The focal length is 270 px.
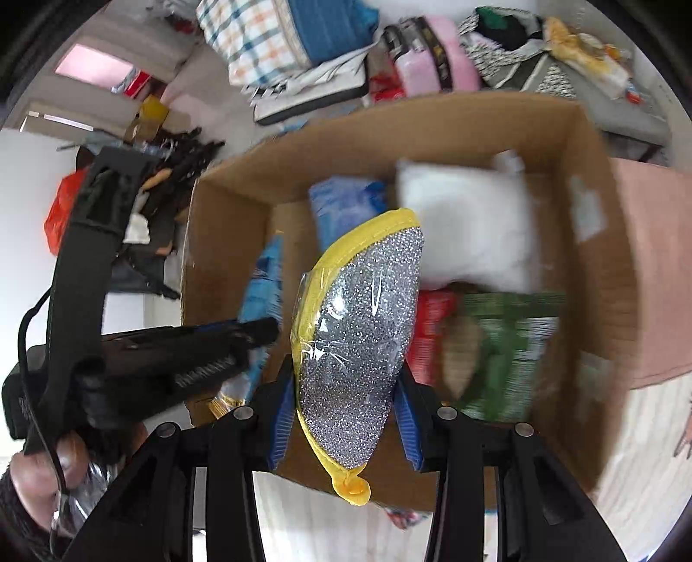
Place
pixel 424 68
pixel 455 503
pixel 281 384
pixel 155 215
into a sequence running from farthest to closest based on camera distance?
pixel 155 215 > pixel 424 68 > pixel 281 384 > pixel 455 503

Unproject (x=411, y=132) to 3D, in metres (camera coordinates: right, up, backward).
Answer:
(0.050, 0.117, -0.168)

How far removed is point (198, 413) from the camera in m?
0.200

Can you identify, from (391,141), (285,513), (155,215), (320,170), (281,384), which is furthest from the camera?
(155,215)

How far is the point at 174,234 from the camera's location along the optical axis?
5.262 feet

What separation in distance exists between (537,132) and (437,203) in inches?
4.19

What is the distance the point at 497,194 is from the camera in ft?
0.517

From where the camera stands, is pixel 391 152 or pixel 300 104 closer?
pixel 391 152

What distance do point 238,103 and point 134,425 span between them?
2.090 meters

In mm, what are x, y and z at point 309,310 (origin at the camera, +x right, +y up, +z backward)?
(-13, -7, -100)

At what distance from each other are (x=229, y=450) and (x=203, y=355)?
45 mm

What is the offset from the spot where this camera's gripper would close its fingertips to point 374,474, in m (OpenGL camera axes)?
(0.020, -0.087, -0.020)

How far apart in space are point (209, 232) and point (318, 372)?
20.1 cm

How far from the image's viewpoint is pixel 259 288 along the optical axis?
0.202m

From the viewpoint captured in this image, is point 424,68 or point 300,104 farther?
point 300,104

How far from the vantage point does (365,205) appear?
0.738ft

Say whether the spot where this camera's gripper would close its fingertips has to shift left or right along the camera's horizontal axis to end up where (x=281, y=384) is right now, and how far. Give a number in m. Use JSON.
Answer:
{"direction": "left", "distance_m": 0.024}

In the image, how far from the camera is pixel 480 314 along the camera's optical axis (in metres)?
0.172

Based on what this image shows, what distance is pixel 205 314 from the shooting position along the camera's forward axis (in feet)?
0.748

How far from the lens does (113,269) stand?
113.8 cm

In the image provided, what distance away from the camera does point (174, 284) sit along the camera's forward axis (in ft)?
5.209

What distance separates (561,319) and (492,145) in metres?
0.158

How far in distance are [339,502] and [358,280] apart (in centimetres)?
31.3

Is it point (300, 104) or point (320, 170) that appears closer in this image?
point (320, 170)

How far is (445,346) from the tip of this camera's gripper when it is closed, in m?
0.125

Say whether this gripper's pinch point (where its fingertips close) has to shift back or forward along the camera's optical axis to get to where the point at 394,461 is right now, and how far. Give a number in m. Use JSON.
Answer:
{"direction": "forward", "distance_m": 0.034}

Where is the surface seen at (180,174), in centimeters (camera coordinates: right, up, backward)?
(-97.9, 69.8, -127.0)
